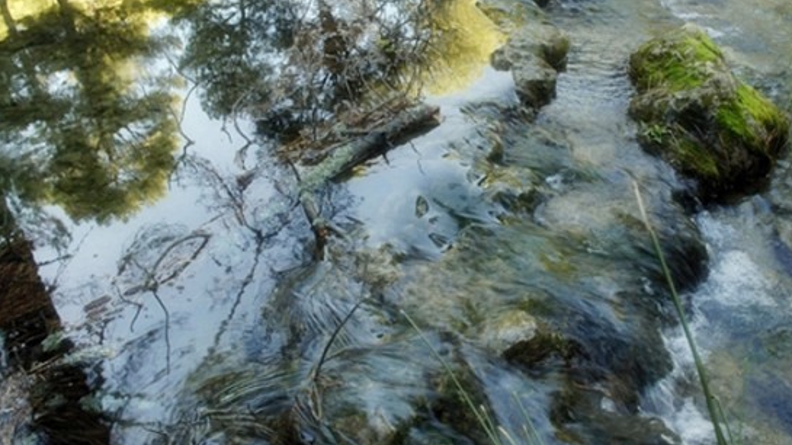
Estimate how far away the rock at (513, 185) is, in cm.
409.8
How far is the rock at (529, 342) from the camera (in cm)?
308.2
